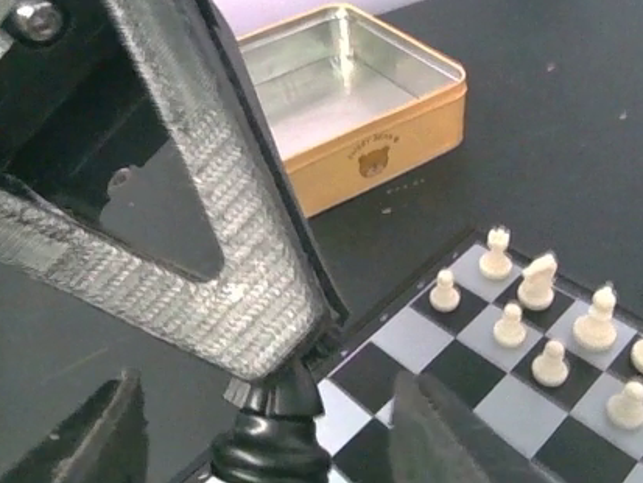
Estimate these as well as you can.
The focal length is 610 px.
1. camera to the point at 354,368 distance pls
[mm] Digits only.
329
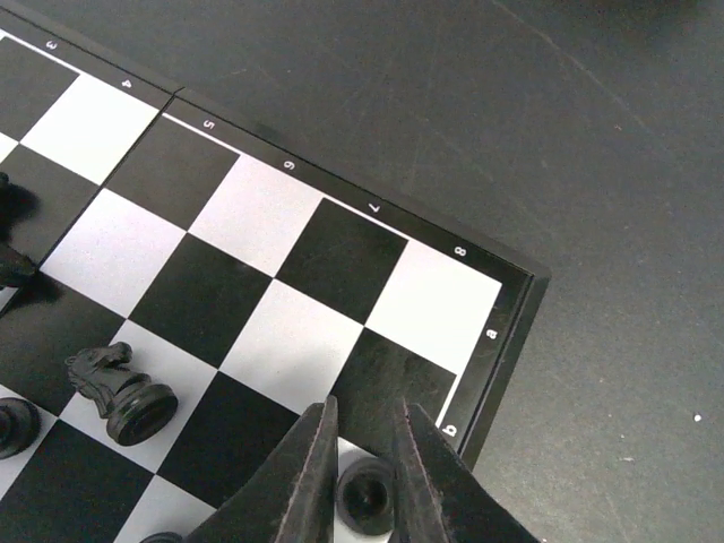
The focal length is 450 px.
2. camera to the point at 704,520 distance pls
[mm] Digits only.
141
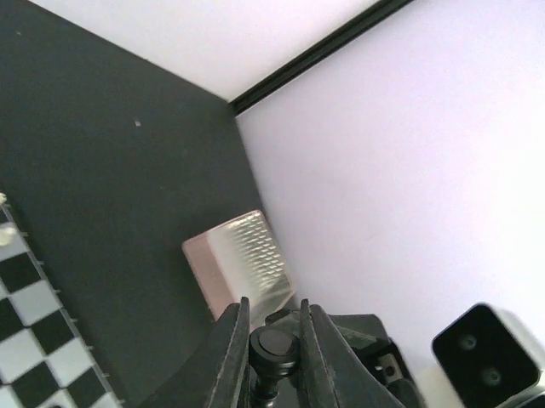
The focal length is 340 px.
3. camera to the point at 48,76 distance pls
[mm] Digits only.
427
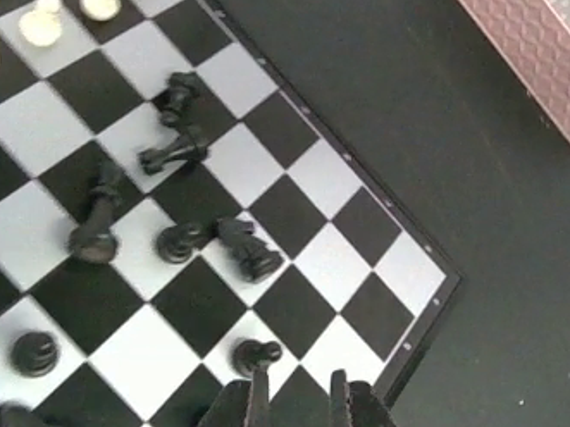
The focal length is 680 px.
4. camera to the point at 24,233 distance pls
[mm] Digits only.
251
